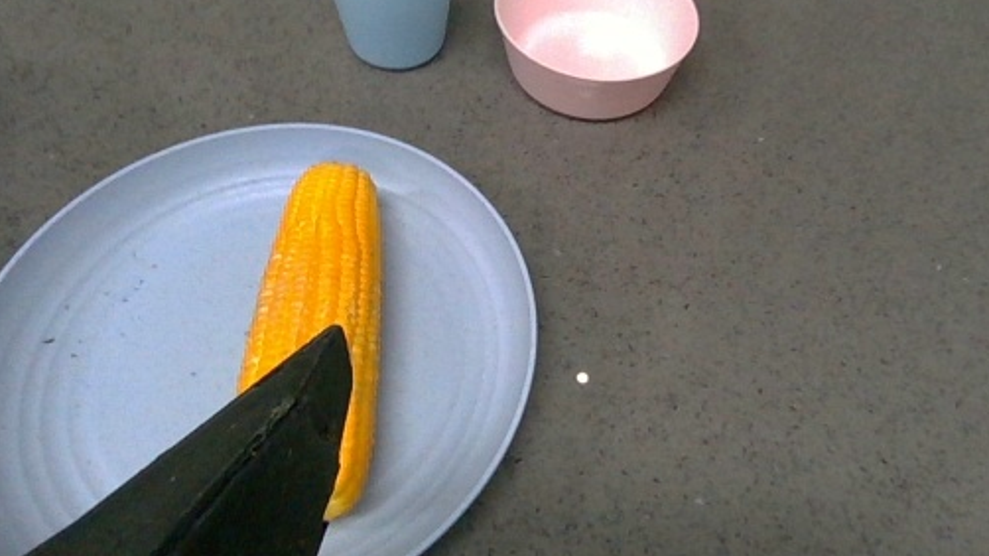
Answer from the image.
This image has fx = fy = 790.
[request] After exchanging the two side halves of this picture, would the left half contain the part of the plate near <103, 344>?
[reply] no
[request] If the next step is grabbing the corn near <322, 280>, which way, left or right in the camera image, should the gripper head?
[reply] left
